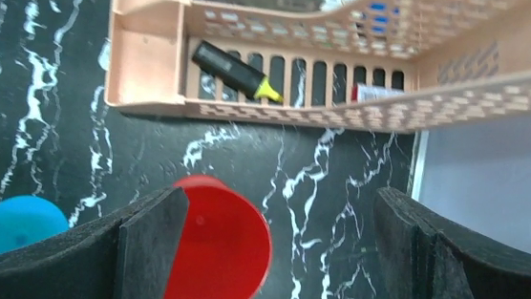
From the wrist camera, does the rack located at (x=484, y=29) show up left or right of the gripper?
right
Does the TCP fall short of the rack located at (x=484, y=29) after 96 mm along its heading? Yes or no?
Yes
